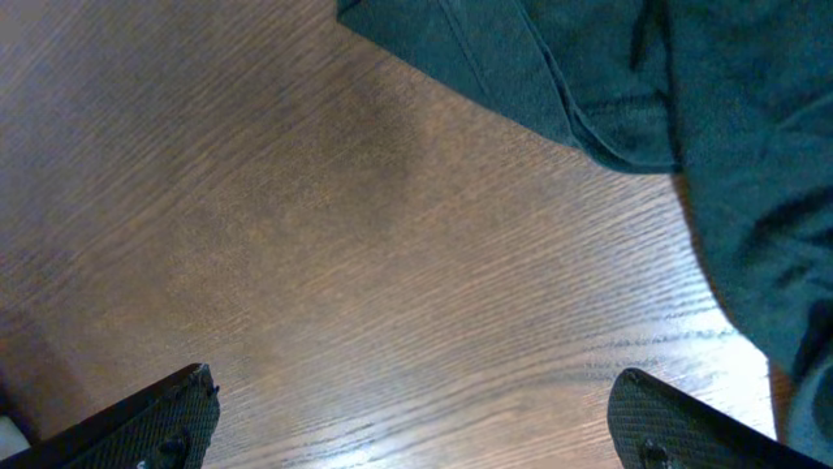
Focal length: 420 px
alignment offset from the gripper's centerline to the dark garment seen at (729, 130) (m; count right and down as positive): [+0.112, -0.042]
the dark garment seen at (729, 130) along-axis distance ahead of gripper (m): 0.079
